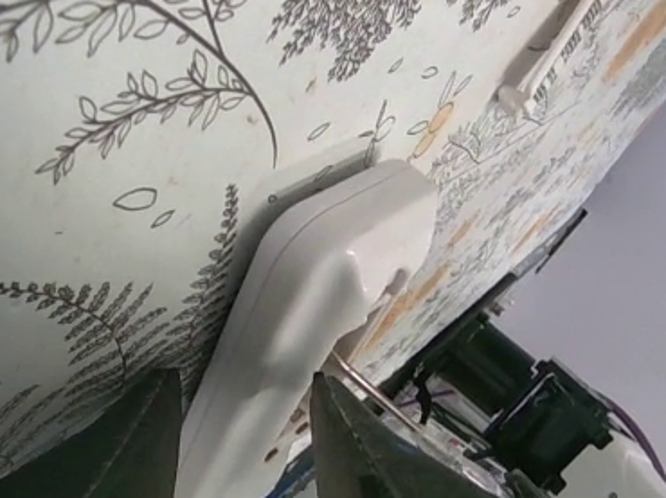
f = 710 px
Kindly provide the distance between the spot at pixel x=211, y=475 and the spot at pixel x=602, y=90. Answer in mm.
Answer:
277mm
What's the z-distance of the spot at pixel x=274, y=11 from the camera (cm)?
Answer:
9.4cm
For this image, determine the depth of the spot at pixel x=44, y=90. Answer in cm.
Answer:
7.0cm
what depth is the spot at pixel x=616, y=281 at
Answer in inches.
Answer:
32.0in
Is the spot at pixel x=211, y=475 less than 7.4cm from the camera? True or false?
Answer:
False
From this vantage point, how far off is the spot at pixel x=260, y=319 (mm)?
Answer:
139mm
